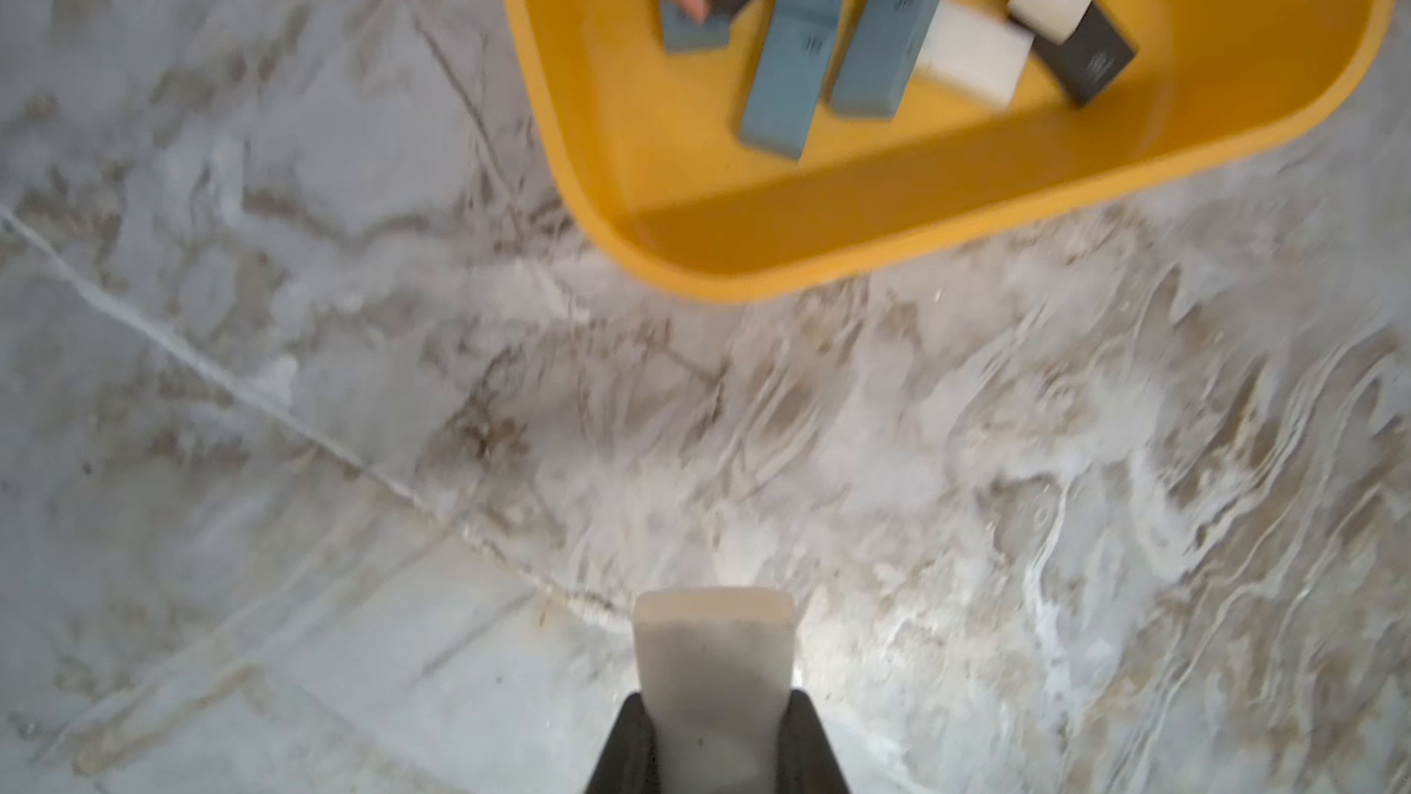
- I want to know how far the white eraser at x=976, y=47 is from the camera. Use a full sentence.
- Relative to the camera, the white eraser at x=976, y=47 sits at a depth of 20.2 cm.
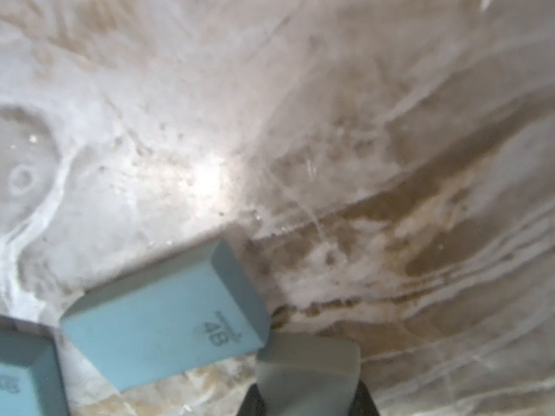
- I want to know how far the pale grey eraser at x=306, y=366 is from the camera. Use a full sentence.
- Relative to the camera, the pale grey eraser at x=306, y=366 sits at a depth of 8.2 cm.
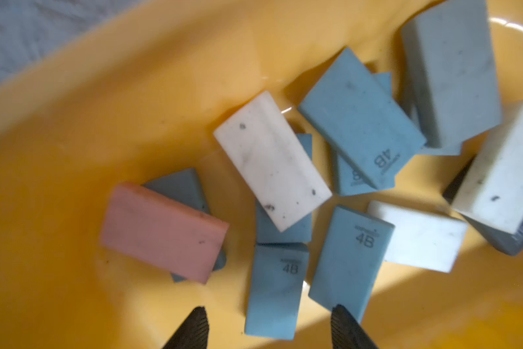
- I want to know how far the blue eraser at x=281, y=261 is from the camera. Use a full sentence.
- Relative to the camera, the blue eraser at x=281, y=261 sits at a depth of 9.8 cm.
